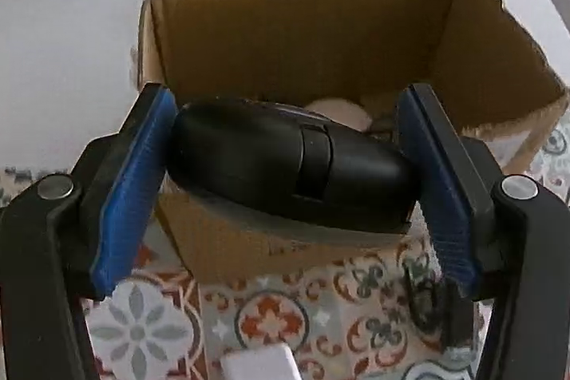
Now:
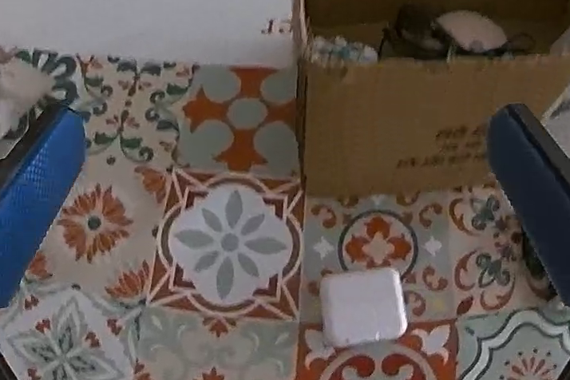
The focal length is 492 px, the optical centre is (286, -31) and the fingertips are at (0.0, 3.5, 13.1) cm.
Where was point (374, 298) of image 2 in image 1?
[271, 371]
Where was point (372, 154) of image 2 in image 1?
[243, 247]
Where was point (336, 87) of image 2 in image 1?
[187, 207]
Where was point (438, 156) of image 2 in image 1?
[306, 242]
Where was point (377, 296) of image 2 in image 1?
[274, 368]
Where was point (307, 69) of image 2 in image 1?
[158, 196]
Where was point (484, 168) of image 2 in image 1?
[358, 243]
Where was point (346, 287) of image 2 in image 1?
[244, 364]
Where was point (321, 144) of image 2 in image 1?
[193, 245]
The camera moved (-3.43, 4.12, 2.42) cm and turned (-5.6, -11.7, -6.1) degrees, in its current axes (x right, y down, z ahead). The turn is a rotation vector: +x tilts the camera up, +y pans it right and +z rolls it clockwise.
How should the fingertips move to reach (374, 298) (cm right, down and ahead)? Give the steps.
Same point in image 1: (271, 371)
Lens distortion: too large to triangulate
Depth by eye: about 22.1 cm
Right of the camera: about 4.8 cm
Down from the camera: about 17.9 cm
From the fingertips = (right, down, depth) - fingertips = (4.8, 17.9, 22.1) - (0.0, 3.5, 13.1) = (4.8, 14.4, 9.0) cm
Is that point where the fingertips would close? no
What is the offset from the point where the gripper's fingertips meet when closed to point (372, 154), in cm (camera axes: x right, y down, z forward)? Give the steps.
Same point in image 1: (243, 247)
Lens distortion: too large to triangulate
Depth by eye: about 25.0 cm
Right of the camera: about 4.7 cm
Down from the camera: about 10.0 cm
From the fingertips = (right, down, depth) - fingertips = (4.7, 10.0, 25.0) - (0.0, 3.5, 13.1) = (4.7, 6.5, 11.9) cm
Is that point where the fingertips would close? no
